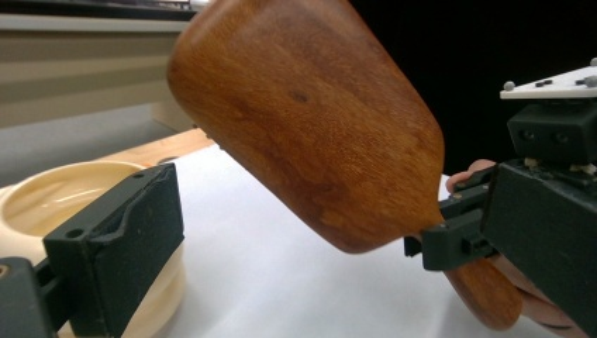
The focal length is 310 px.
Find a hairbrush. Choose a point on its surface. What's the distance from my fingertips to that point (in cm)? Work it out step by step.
Where the fingertips would meet: pixel (325, 174), depth ≈ 11.2 cm
Hairbrush: pixel (310, 133), depth ≈ 12.6 cm
Ahead = object depth − fingertip depth = 12.6 − 11.2 = 1.4 cm
Right of the fingertips ≈ -0.5 cm
Down from the fingertips ≈ -1.7 cm
Straight-line distance = √(ahead² + right² + down²) = √(1.4² + (-0.5)² + (-1.7)²) = 2.3 cm
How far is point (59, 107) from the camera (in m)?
1.275
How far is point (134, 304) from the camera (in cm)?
6.9
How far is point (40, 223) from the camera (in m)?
0.187
